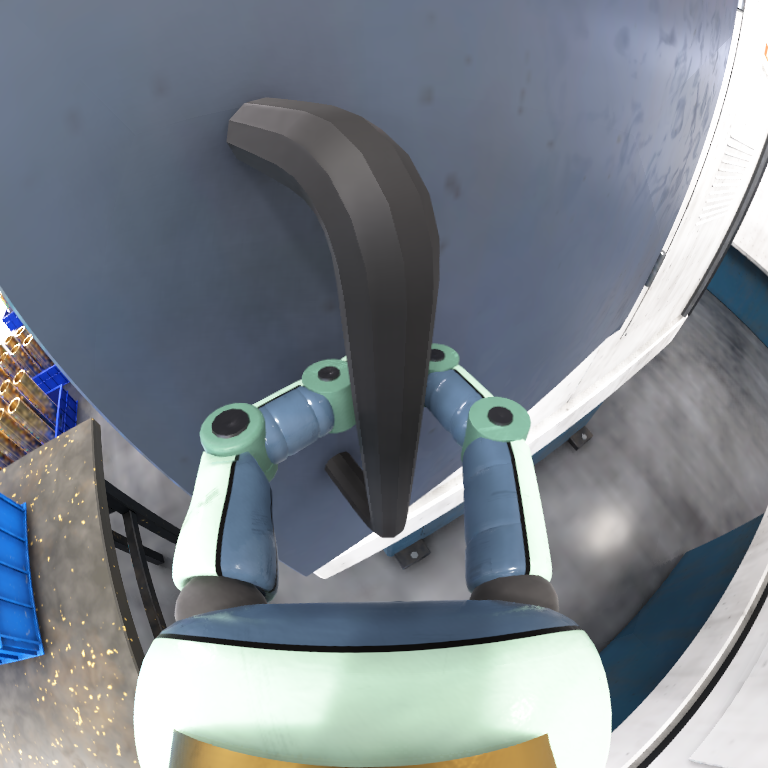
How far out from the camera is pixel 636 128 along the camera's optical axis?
136mm

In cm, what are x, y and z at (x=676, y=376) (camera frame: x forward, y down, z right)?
(147.9, -3.9, 150.2)

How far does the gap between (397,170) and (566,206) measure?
0.493ft

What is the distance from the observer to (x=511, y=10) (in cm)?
5.9

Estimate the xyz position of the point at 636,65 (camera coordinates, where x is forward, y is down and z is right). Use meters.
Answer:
(0.099, -0.153, 0.121)

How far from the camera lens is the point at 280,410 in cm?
6.6

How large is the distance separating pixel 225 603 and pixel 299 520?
16.0 cm

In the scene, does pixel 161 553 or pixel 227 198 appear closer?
pixel 227 198

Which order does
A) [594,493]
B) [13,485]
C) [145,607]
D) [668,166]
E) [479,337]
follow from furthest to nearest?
[594,493], [145,607], [13,485], [668,166], [479,337]

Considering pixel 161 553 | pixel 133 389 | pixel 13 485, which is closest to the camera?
pixel 133 389

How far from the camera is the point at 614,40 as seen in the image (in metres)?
0.082

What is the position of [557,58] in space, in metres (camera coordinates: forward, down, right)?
(0.079, -0.108, 0.058)

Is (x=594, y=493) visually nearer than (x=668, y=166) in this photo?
No

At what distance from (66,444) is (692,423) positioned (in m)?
2.233

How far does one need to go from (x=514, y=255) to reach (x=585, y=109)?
2.90 inches

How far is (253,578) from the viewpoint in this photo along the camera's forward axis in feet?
0.137

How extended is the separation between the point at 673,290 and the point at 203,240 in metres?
0.874

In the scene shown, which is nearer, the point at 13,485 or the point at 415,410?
the point at 415,410

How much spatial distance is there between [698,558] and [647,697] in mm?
690

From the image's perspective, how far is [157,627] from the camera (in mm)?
569

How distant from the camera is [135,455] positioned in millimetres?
1267

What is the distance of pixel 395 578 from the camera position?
3.355 feet

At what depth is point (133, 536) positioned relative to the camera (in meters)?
0.692
